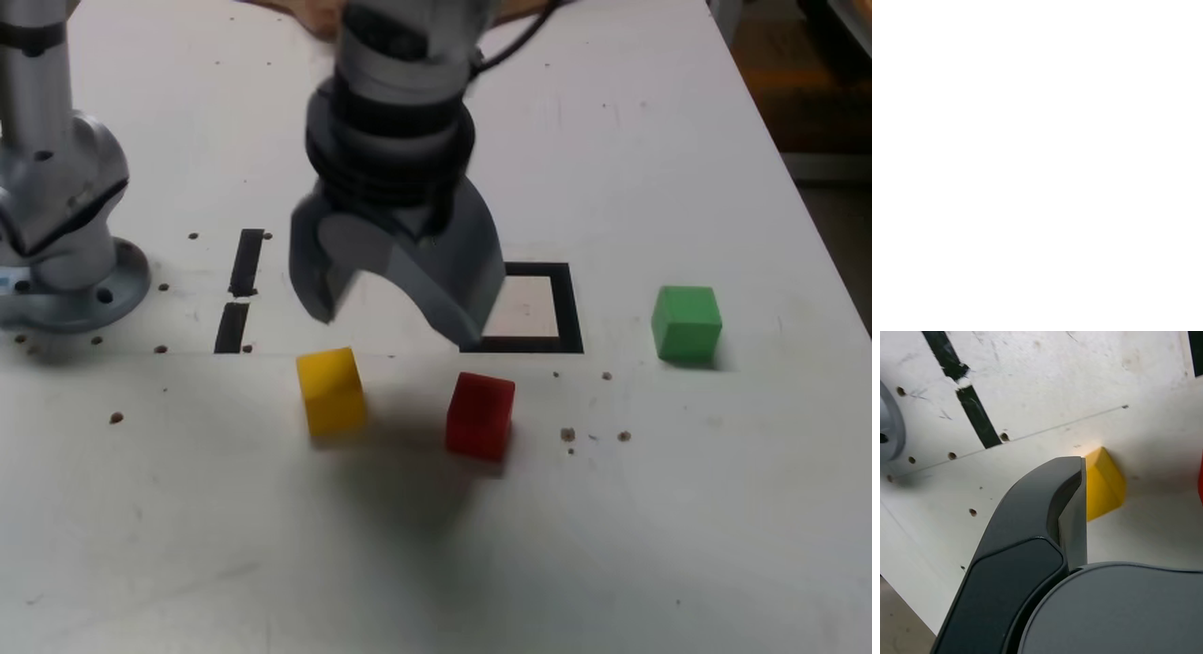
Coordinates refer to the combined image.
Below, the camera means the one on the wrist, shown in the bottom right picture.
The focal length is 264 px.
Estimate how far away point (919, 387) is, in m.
0.23
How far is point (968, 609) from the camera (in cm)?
6.2
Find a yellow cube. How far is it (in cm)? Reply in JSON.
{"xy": [1105, 483], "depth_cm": 19.9}
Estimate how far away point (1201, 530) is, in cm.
24.3
